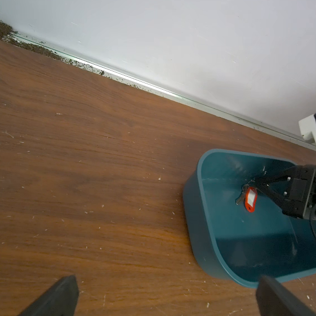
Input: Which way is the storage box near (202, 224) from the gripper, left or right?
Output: Right.
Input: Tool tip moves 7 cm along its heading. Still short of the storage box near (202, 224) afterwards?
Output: Yes.
